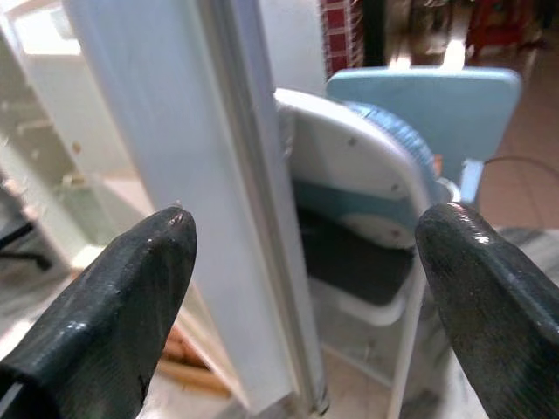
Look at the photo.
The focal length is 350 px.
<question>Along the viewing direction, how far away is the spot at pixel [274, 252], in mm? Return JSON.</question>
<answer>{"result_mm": 373}</answer>
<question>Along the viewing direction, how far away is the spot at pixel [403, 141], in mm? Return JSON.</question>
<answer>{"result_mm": 387}</answer>
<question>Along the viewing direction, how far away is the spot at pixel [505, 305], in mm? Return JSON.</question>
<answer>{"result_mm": 64}</answer>
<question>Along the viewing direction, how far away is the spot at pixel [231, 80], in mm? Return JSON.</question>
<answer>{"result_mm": 275}</answer>
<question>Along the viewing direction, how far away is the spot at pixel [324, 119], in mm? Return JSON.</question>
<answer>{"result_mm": 387}</answer>
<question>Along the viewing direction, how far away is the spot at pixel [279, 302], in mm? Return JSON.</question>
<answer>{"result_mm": 419}</answer>
